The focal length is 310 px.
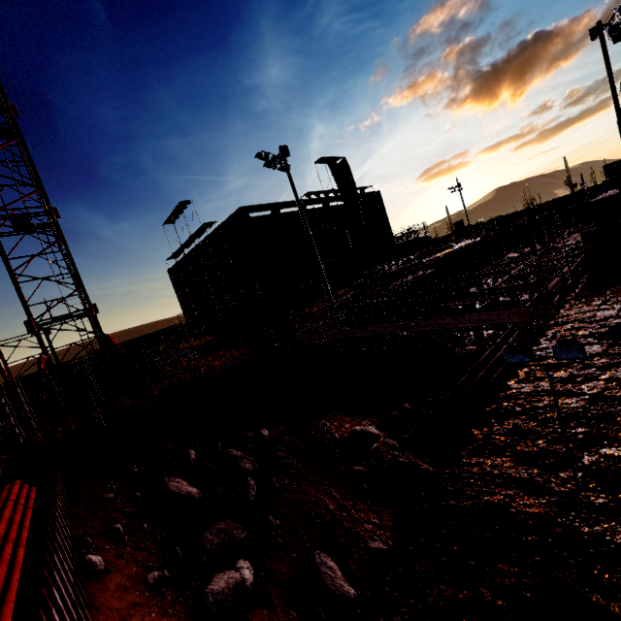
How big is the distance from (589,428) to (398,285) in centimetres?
2127

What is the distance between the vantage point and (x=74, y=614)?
5035mm

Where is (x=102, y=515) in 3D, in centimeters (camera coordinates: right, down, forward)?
(-598, 590, 892)

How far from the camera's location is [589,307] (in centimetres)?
748

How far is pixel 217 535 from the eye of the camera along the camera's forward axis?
8.76 meters

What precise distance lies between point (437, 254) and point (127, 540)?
1923 inches

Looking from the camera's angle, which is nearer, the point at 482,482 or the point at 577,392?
the point at 482,482

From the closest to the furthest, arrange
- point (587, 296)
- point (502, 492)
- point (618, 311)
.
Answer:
point (502, 492)
point (618, 311)
point (587, 296)

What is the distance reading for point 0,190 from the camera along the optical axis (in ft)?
52.1

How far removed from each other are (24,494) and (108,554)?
2.94 metres

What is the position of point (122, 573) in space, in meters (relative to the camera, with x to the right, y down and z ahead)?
(-4.46, 6.26, 7.38)

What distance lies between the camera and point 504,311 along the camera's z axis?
29.7ft

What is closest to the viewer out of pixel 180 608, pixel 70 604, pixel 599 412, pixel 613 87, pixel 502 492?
pixel 502 492

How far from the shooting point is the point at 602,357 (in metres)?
5.14

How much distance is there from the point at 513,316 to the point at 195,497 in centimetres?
1075

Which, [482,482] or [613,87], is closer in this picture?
[482,482]

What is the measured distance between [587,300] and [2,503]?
44.2 ft

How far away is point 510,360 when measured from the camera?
2906 millimetres

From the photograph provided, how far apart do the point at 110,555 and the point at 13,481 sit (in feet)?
9.96

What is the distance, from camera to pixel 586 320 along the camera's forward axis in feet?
22.2

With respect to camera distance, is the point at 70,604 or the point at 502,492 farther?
the point at 70,604

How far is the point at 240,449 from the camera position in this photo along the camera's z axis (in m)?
12.8

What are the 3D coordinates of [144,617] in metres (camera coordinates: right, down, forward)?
(-3.50, 6.46, 6.53)
